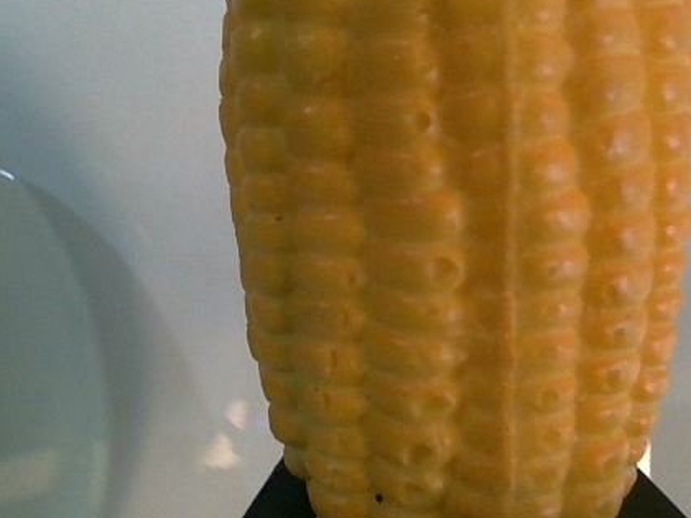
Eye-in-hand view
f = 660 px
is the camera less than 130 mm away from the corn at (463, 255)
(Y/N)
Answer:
Y
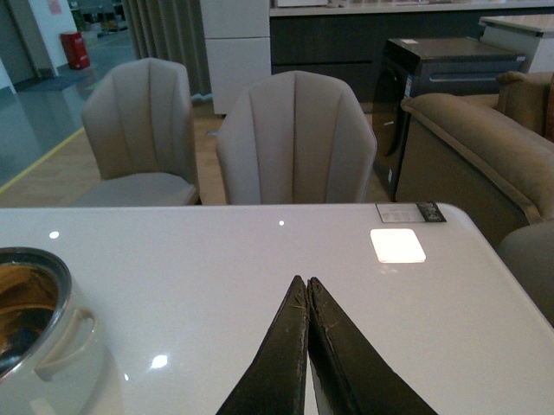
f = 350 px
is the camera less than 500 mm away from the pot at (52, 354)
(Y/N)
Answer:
Y
